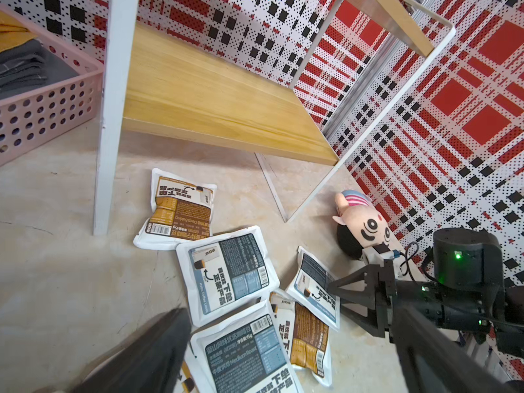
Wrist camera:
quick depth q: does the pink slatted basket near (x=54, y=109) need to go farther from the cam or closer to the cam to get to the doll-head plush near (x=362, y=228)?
Farther

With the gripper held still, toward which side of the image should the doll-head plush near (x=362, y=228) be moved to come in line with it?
Left

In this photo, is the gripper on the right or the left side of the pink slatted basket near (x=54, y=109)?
Right

